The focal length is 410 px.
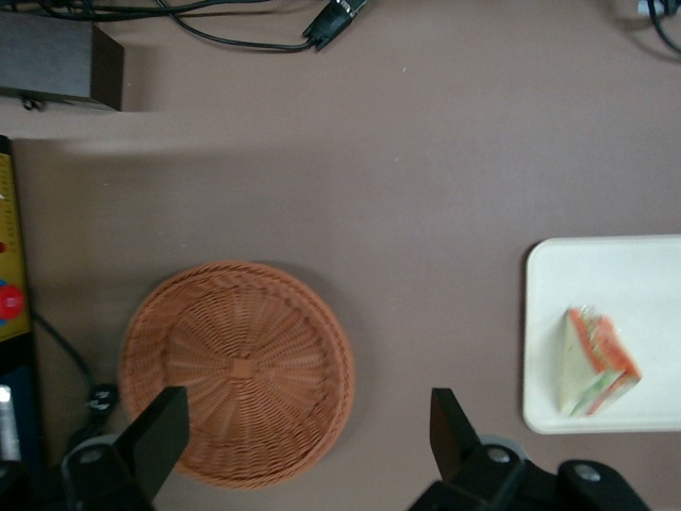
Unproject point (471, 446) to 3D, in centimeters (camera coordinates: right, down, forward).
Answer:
(3.5, 5.0, 11.2)

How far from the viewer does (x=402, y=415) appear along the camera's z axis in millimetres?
570

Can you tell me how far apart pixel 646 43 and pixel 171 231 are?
0.65 m

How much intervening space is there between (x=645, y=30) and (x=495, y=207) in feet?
0.93

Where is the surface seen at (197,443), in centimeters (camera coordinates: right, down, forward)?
(-19.5, 24.3, 54.8)

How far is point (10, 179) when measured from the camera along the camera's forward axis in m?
0.52

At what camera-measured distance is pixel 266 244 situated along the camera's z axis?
21.53 inches

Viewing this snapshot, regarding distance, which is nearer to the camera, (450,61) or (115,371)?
(450,61)

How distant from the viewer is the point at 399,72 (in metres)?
0.53

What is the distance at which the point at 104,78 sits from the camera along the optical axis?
0.49 m

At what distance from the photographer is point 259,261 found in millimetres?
549

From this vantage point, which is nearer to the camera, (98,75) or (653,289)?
(98,75)

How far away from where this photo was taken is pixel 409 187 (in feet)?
1.77

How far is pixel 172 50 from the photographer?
52.4cm

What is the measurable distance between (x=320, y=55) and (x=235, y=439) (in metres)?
0.52

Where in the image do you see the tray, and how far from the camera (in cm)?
(617, 277), 54.7 cm

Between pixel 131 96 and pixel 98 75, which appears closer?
pixel 98 75

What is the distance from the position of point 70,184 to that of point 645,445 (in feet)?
2.82
